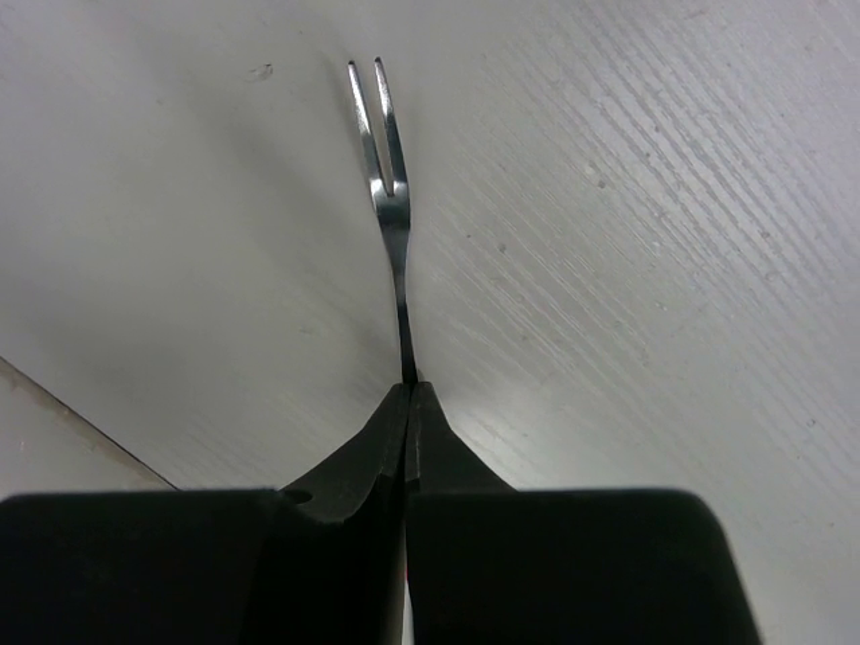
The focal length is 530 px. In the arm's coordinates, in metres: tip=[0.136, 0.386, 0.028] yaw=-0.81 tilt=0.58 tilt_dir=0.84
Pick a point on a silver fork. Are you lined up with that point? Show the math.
Silver fork: at (390, 200)
Where the gripper would land: (414, 390)
Offset right in the picture ≈ -0.005 m
Offset up in the picture ≈ 0.053 m
Picture right, in the arm's axes = (cos(yaw), sin(yaw)) = (cos(-0.81), sin(-0.81)) = (0.689, -0.724)
Picture up, in the arm's axes = (-sin(yaw), cos(yaw)) = (0.724, 0.689)
Move = offset right * picture right + offset up * picture up = -0.005 * (0.689, -0.724) + 0.053 * (0.724, 0.689) = (0.035, 0.040) m
Target = tip + move = (0.136, 0.386) + (0.035, 0.040) = (0.171, 0.426) m
Distance to move = sqrt(0.035^2 + 0.040^2) = 0.053 m
Lined up (within 0.02 m)? 0.053 >= 0.02, so no
